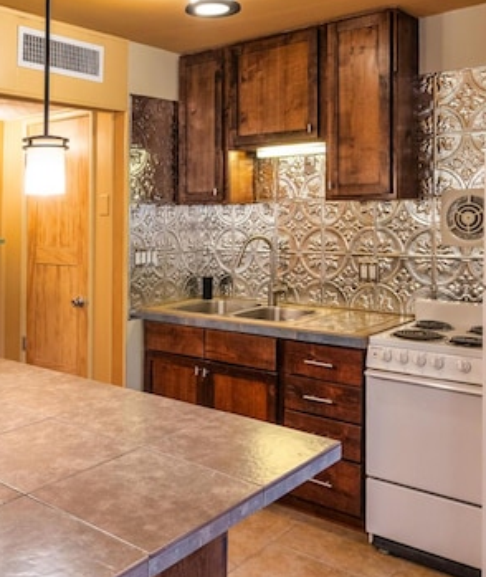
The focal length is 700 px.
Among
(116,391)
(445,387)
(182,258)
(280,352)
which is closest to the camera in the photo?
(116,391)

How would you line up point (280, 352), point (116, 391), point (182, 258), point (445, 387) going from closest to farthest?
point (116, 391)
point (445, 387)
point (280, 352)
point (182, 258)

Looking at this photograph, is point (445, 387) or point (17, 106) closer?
point (445, 387)

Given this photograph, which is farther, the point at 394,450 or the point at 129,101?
the point at 129,101

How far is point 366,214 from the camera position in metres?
3.91

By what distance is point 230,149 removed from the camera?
4065 millimetres

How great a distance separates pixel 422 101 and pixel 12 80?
200 centimetres

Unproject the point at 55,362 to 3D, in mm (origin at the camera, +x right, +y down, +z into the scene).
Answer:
(-1248, 496, 4512)

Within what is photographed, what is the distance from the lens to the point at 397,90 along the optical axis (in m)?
3.52

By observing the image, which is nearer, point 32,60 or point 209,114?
point 32,60

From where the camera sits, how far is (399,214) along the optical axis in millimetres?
3805

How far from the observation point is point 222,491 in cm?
146

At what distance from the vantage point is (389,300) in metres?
3.85

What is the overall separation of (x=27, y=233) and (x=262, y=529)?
2.66 meters

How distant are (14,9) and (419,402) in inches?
99.5

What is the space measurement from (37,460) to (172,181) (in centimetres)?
282

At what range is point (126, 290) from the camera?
393 cm

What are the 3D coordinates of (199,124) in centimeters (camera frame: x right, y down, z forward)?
(-27, -94, 416)

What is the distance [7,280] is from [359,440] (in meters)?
2.92

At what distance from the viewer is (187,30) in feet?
12.1

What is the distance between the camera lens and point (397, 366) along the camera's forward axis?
312cm

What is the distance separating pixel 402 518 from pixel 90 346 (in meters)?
2.00

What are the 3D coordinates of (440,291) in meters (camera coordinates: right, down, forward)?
(0.97, 0.03, 3.68)
